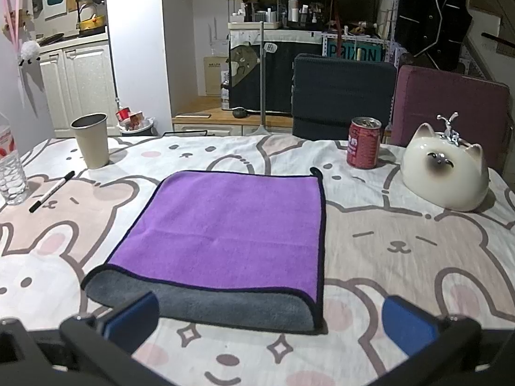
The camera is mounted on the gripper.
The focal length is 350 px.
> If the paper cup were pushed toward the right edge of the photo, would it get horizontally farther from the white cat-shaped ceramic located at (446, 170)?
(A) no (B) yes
A
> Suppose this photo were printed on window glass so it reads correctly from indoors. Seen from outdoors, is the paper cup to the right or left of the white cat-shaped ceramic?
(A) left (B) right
B
